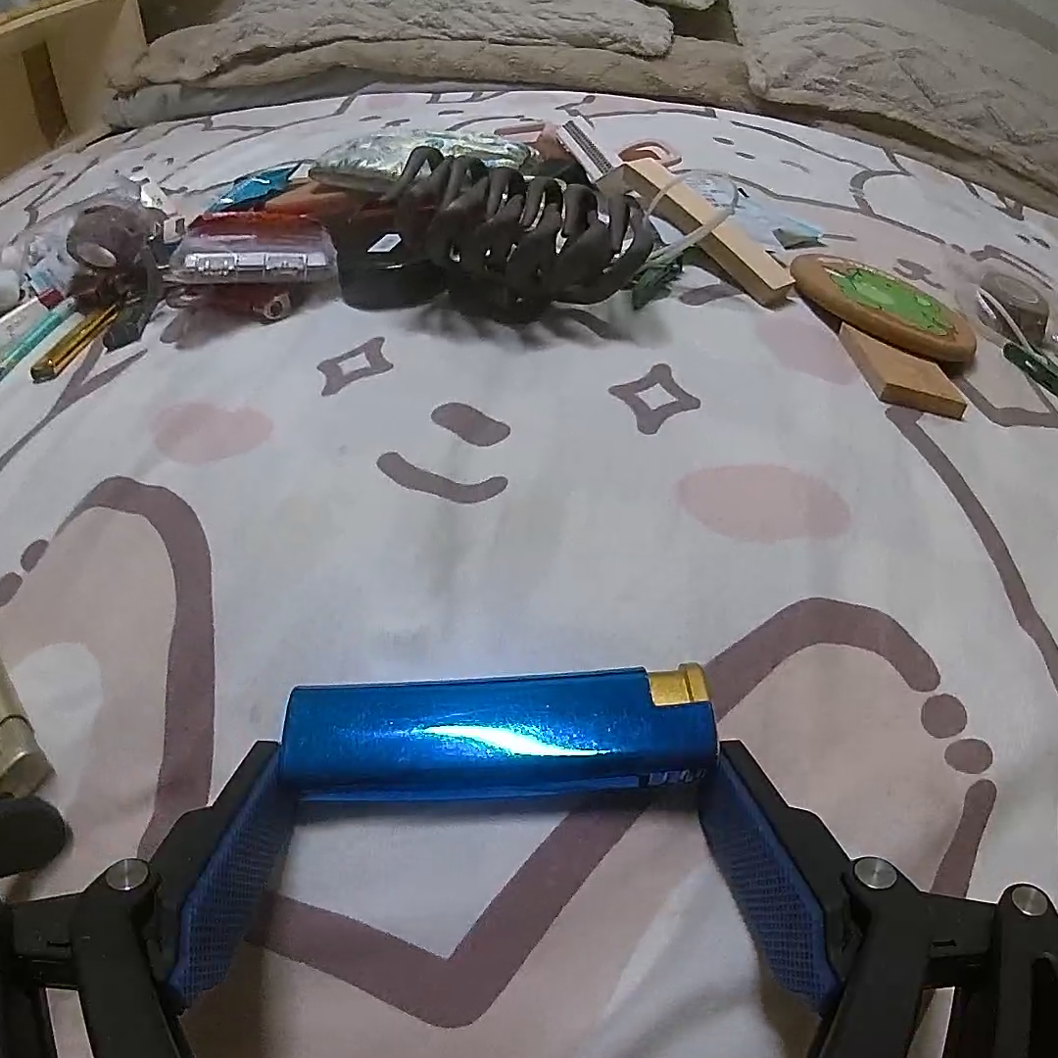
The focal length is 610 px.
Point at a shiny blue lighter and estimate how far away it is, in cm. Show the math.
Location: (622, 729)
Edges: (493, 679), (500, 797)
Apparent size = √((500 − 493)² + (797 − 679)²) = 118 px
True size ≈ 2.2 cm
Distance from the camera = focal length × true size / apparent size = 610 × 2.2 / 118 = 11.4 cm
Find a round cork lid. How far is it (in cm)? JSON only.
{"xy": [862, 295], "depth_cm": 20.7}
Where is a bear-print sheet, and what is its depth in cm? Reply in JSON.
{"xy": [992, 641], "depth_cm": 11.7}
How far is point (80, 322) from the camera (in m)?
0.24
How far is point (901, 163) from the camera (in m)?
0.41
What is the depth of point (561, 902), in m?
0.09
